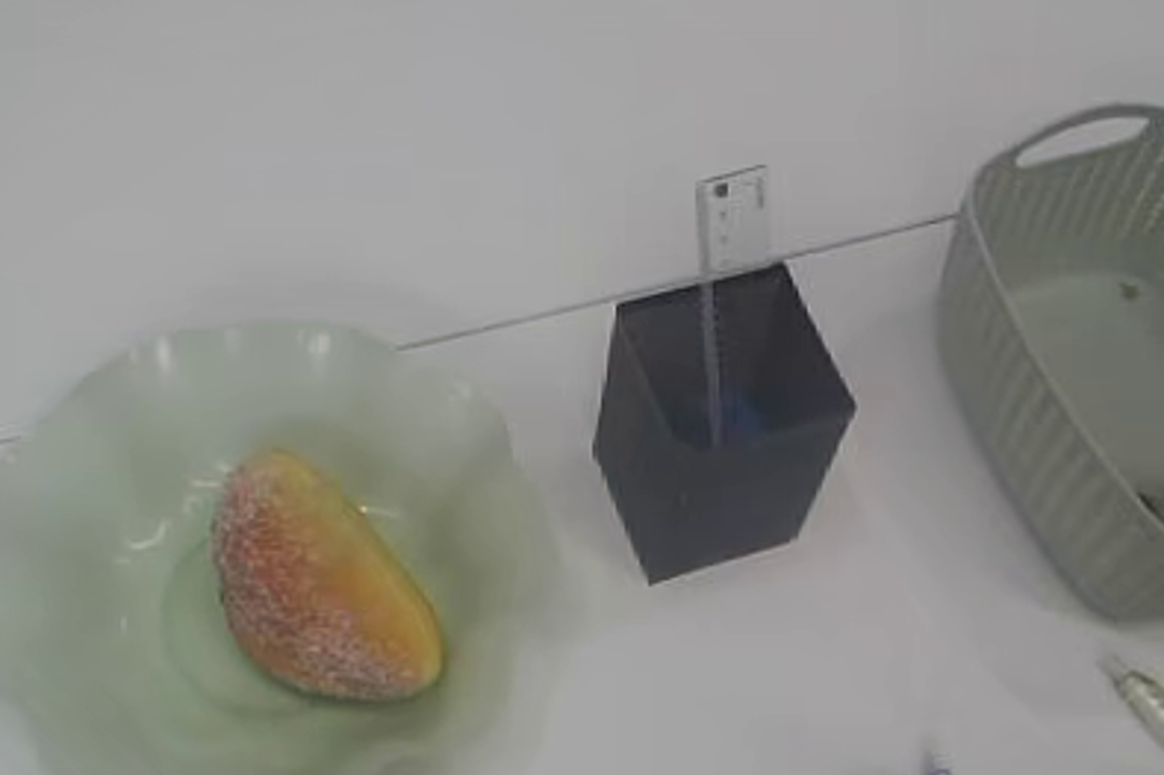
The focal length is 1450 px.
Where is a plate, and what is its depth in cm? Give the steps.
Location: (57, 667)
Edge pixels: (38, 756), (485, 404)
Apparent size = sqrt((485 - 38)^2 + (756 - 404)^2) = 569 px
Physical size: about 21.8 cm
Depth = focal length * physical size / apparent size = 1450 * 21.8 / 569 = 55.6 cm
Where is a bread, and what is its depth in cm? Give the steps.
Location: (328, 579)
Edge pixels: (227, 484), (395, 701)
Apparent size = sqrt((395 - 227)^2 + (701 - 484)^2) = 274 px
Physical size: about 10.6 cm
Depth = focal length * physical size / apparent size = 1450 * 10.6 / 274 = 56.1 cm
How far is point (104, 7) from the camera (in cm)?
74.3
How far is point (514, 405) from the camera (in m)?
0.658
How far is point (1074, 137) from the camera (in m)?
0.727
